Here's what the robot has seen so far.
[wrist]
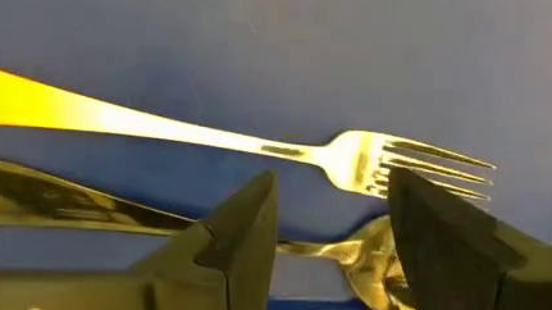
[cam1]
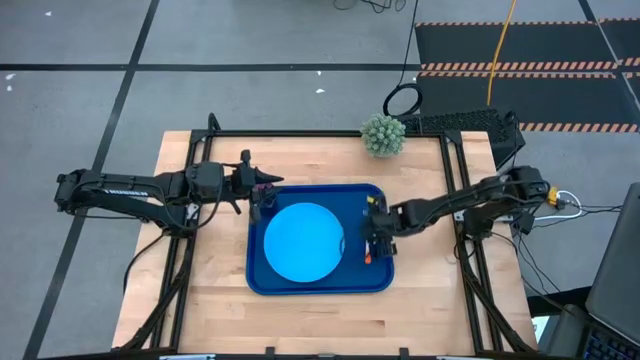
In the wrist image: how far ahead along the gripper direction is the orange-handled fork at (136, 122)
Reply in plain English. 0.020 m from the fingertips.
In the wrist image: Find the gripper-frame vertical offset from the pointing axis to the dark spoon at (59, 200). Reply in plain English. Just 0.009 m down.
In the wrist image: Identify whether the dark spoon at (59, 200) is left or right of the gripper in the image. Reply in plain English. Confirmed: left.
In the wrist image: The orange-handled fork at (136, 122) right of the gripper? No.
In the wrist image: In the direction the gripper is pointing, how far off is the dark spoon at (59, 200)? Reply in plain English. The dark spoon at (59, 200): 0.007 m.
